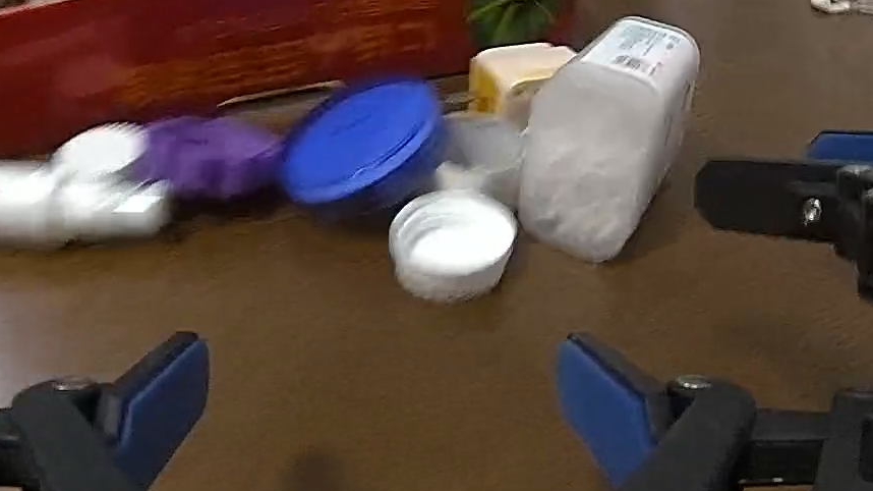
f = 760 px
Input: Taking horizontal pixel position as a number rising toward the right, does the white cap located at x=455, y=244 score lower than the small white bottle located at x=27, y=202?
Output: no
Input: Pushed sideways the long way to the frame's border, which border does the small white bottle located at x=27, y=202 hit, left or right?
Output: right
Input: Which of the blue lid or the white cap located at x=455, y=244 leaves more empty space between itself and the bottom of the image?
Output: the blue lid
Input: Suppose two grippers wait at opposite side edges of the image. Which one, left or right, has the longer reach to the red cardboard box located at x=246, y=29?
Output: right
